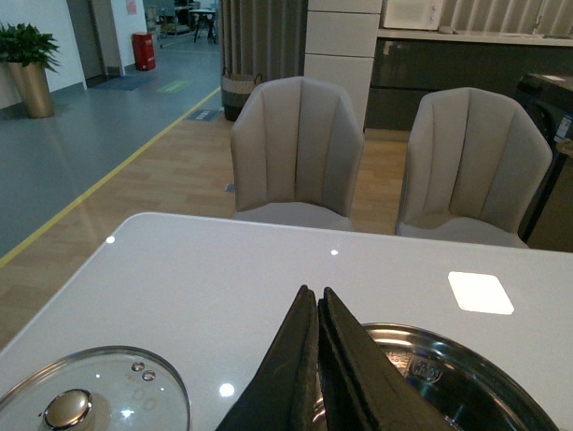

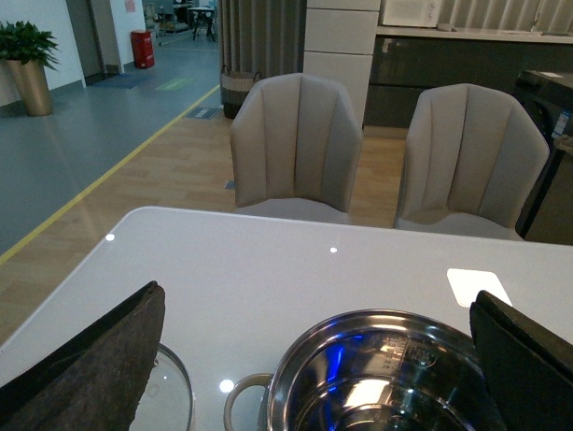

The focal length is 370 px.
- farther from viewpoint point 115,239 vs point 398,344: point 115,239
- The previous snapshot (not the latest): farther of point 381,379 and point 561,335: point 561,335
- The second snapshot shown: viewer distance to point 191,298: 61 centimeters
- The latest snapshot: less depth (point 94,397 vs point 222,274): point 94,397
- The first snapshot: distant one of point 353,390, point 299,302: point 299,302
